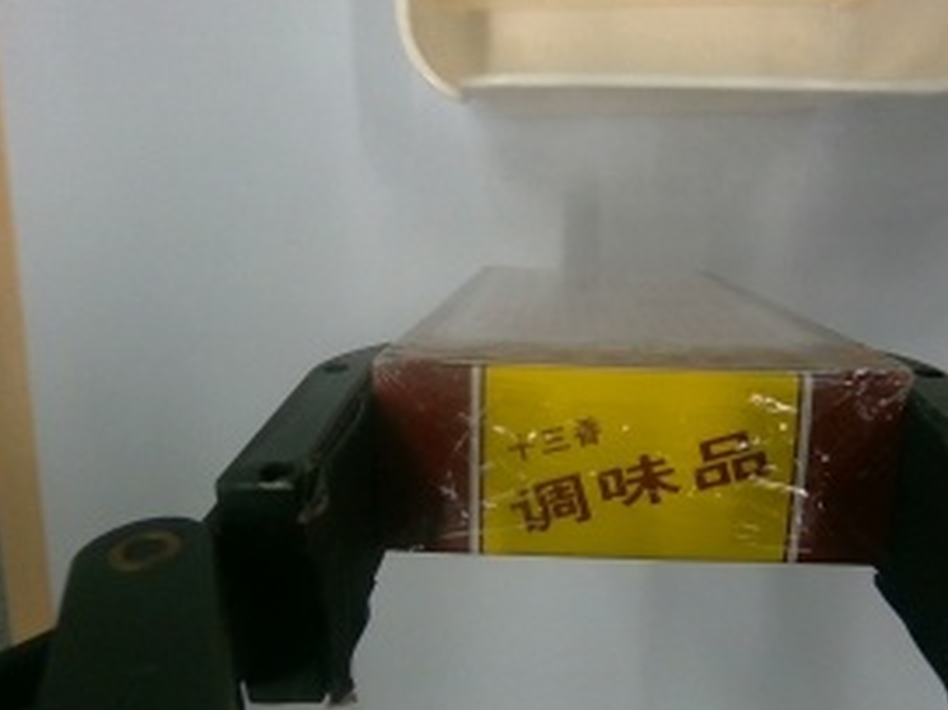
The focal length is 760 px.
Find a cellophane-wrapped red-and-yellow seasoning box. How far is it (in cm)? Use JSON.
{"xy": [624, 414], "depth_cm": 7.5}
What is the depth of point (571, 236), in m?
0.257
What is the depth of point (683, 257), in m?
0.257
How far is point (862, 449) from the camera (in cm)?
7.9
